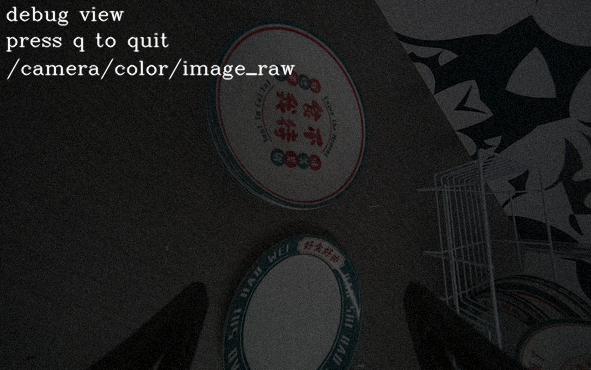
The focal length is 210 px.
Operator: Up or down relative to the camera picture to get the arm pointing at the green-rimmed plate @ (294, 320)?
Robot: Down.
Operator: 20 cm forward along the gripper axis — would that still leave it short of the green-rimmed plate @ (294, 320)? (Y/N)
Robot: N.
